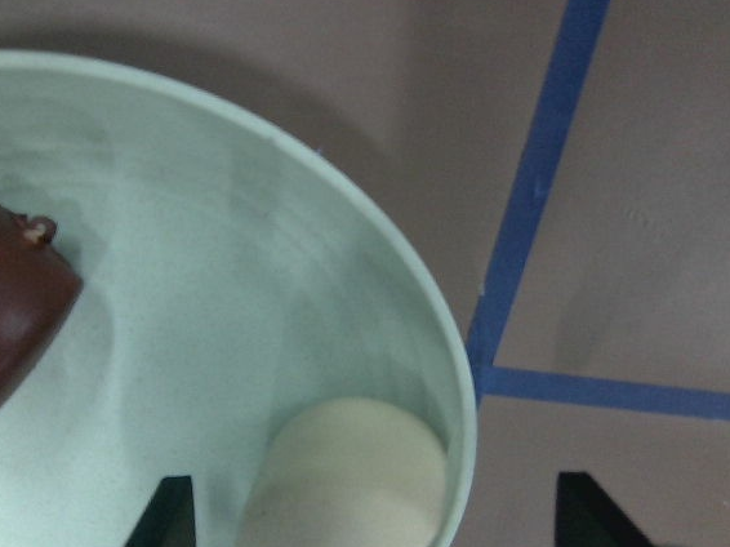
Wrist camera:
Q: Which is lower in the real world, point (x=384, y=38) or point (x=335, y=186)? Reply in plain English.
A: It's point (x=384, y=38).
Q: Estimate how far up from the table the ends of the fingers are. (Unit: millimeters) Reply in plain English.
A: I'd estimate 21 mm.
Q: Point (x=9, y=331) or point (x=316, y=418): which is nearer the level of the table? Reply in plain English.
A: It's point (x=316, y=418).
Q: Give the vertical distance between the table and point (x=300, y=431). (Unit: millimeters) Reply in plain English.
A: It's 18 mm up.
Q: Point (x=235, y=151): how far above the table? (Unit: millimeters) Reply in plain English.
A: It's 17 mm up.
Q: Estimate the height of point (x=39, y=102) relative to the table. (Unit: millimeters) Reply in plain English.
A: Its height is 18 mm.
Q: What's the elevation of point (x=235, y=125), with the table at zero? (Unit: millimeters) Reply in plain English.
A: It's 24 mm up.
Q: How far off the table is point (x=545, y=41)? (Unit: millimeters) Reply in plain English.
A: Its height is 0 mm.
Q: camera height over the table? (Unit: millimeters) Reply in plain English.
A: The camera is at 145 mm.
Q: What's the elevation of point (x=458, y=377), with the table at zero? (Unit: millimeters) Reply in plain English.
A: It's 26 mm up.
